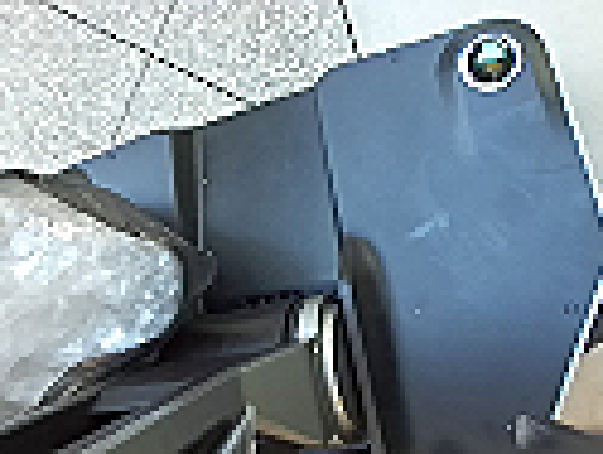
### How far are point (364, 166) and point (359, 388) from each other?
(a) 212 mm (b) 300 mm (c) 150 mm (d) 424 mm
a

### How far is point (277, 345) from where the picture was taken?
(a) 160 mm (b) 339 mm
b

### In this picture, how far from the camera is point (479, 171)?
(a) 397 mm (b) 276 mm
a

